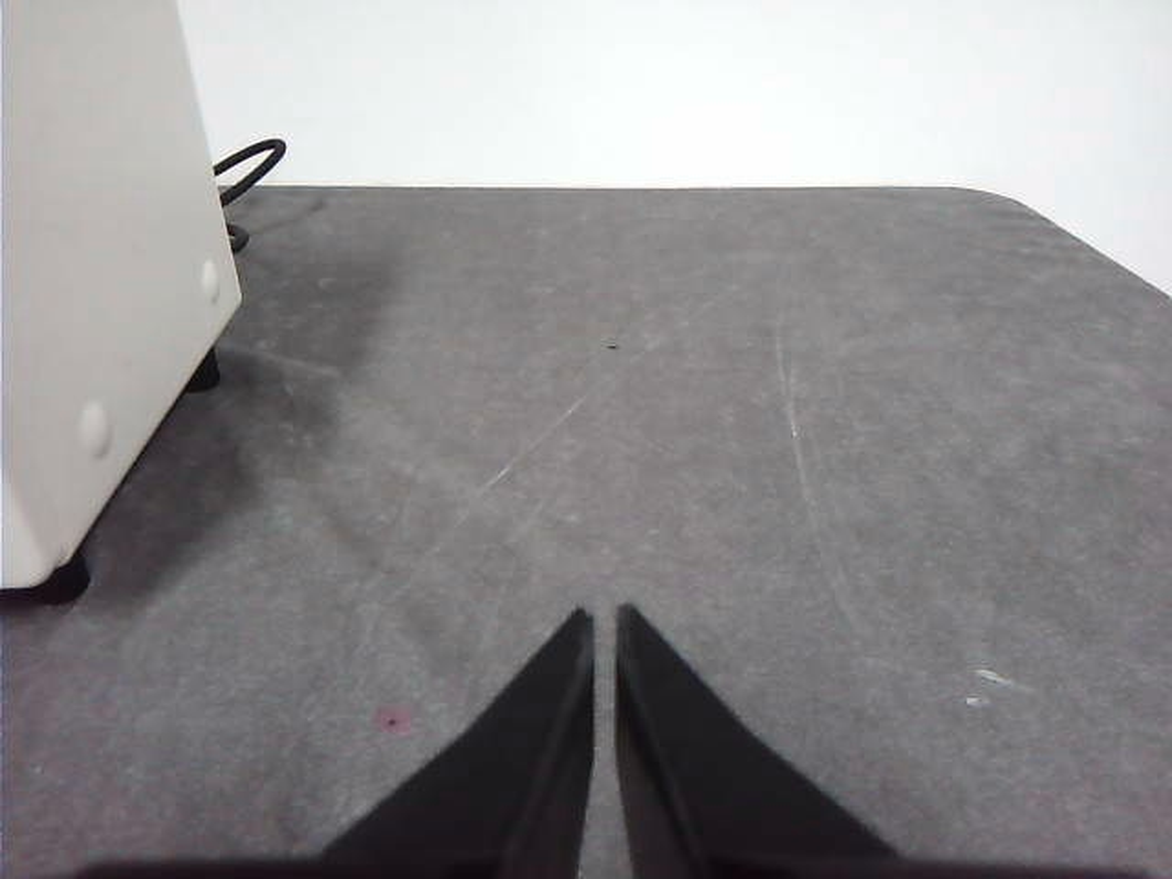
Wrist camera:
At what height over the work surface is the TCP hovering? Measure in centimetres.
11.7cm

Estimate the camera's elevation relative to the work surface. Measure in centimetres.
21.0cm

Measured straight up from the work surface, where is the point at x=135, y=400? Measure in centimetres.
4.9cm

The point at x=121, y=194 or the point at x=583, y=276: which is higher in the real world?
the point at x=121, y=194

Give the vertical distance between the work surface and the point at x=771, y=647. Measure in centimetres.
0.0cm

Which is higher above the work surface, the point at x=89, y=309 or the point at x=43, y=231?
the point at x=43, y=231

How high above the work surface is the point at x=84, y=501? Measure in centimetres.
4.0cm

